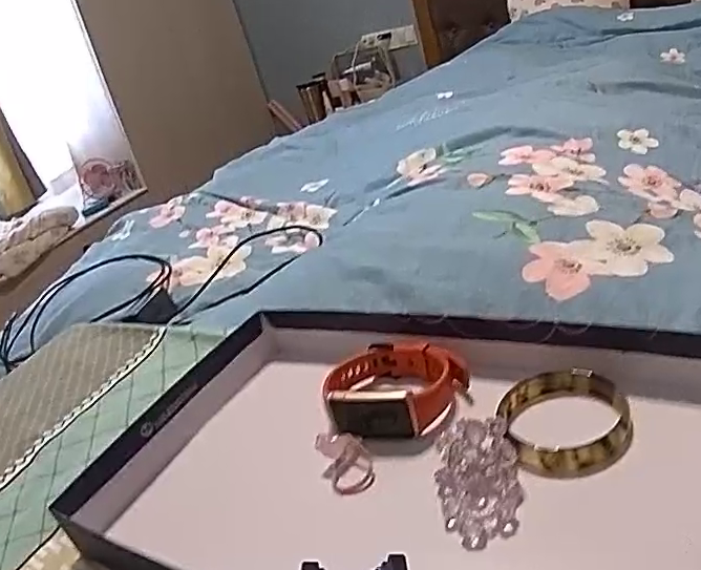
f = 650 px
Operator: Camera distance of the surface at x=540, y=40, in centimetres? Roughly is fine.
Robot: 180
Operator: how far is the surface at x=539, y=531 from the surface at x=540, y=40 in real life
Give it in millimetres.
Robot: 1850
